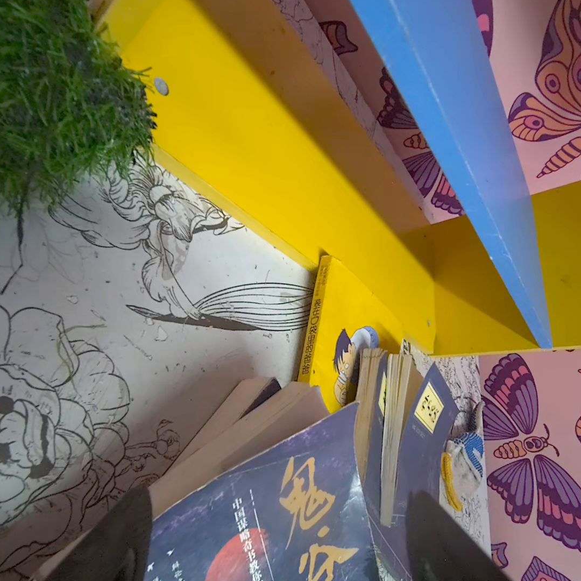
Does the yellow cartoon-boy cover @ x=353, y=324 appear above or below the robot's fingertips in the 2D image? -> above
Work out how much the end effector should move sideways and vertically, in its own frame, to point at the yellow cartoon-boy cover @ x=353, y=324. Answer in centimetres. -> 7.1 cm to the right and 7.2 cm down
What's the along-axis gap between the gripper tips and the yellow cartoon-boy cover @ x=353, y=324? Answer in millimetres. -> 218 mm
